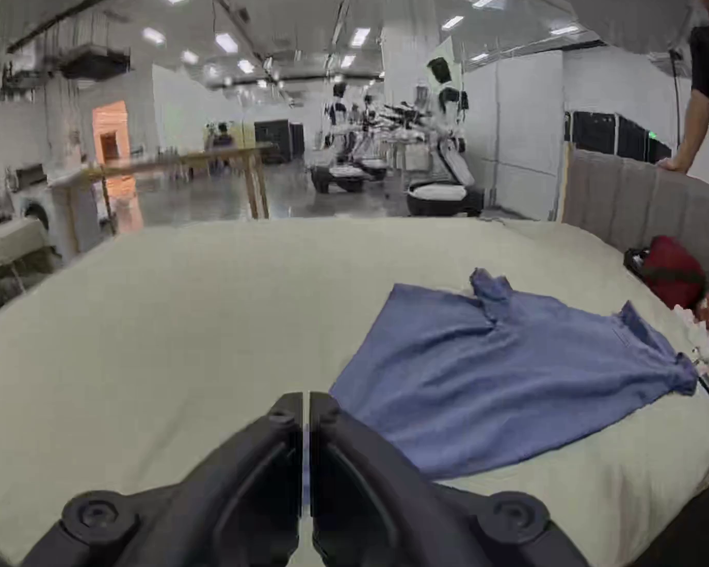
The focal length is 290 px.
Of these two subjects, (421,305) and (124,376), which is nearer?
(124,376)

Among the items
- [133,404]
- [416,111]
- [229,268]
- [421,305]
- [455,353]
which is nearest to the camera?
[133,404]

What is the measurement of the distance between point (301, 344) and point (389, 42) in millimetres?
6397

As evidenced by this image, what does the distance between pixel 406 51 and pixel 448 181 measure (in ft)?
13.509

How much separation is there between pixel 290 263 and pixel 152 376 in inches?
17.29

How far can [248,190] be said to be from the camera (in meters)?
1.773

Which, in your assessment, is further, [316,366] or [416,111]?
[416,111]

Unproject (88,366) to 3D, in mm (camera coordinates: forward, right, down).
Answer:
(326, -419, 145)

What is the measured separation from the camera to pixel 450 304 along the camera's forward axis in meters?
0.542

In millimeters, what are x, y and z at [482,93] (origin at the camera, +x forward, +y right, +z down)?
(3003, 1723, -2328)

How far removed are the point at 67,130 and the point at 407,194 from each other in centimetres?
778.4

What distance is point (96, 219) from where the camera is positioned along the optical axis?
1953 millimetres

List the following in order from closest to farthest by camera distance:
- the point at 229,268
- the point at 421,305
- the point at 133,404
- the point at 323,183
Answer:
the point at 133,404, the point at 421,305, the point at 229,268, the point at 323,183

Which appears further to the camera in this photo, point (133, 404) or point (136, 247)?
point (136, 247)

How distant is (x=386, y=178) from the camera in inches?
191.24

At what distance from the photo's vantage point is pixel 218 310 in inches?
20.03

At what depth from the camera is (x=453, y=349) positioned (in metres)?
0.424

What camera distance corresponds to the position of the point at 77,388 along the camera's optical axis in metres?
0.281

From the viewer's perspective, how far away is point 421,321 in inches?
19.22

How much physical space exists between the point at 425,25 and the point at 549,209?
4773 mm

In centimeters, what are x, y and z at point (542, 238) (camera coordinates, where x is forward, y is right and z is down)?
(96.5, 71.1, -15.7)

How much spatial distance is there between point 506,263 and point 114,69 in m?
7.962

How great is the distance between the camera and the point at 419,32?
4.387m
